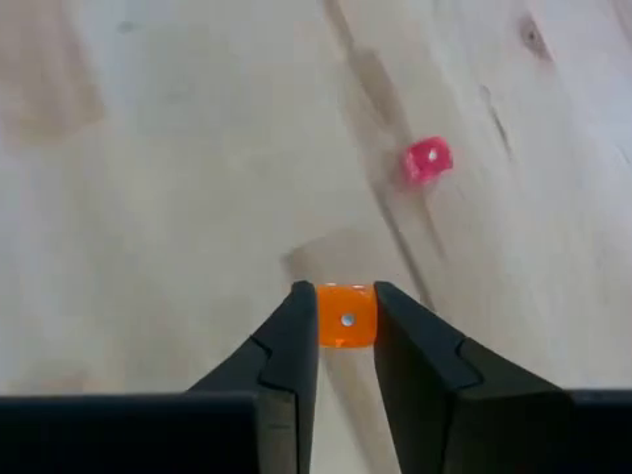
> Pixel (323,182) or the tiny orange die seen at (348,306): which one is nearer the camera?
Pretty sure it's the tiny orange die seen at (348,306).
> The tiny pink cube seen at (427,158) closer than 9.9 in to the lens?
yes
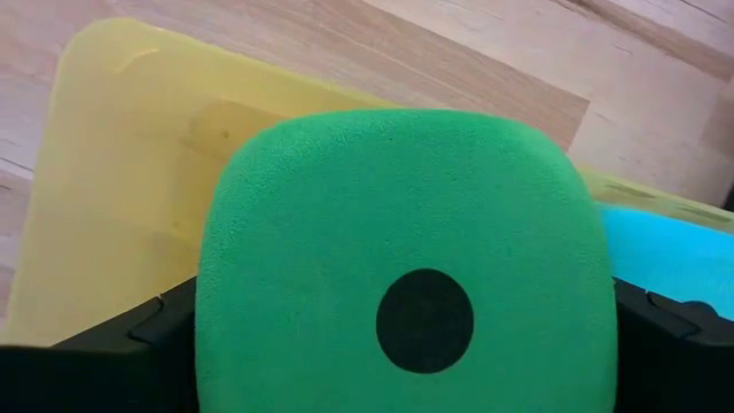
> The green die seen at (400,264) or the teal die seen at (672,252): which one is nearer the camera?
Pretty sure it's the green die.
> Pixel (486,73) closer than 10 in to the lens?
yes
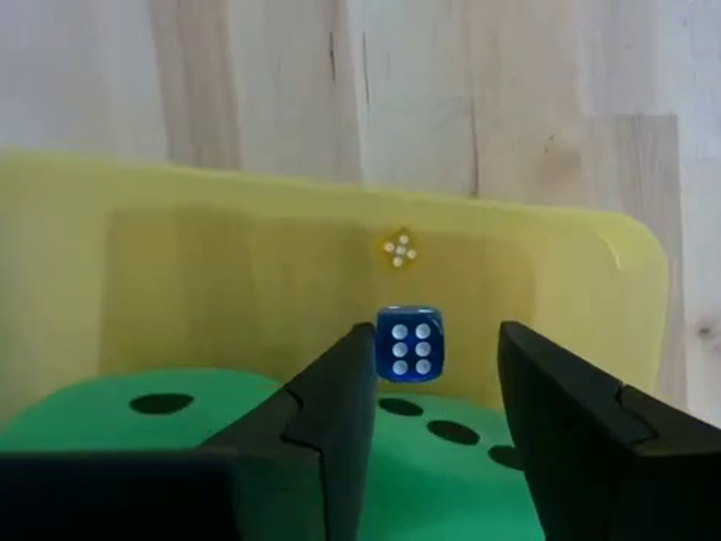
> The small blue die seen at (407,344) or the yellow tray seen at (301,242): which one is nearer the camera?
Pretty sure it's the small blue die.
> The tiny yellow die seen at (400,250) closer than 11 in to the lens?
yes
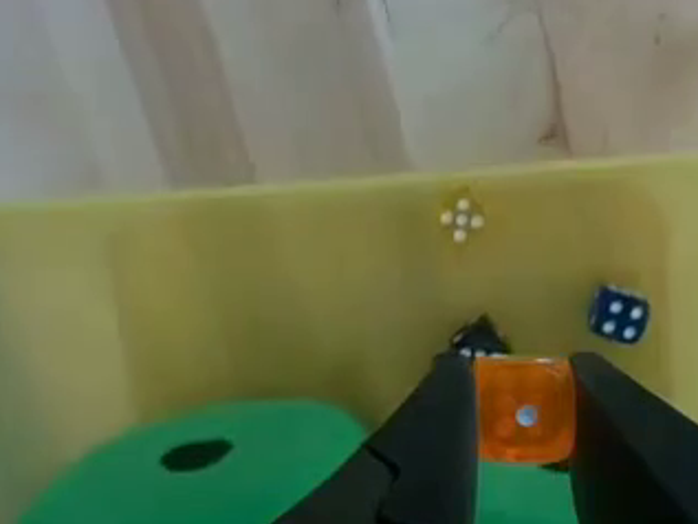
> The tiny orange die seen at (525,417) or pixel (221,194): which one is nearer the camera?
Pretty sure it's the tiny orange die seen at (525,417).
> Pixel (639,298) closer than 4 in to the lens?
no
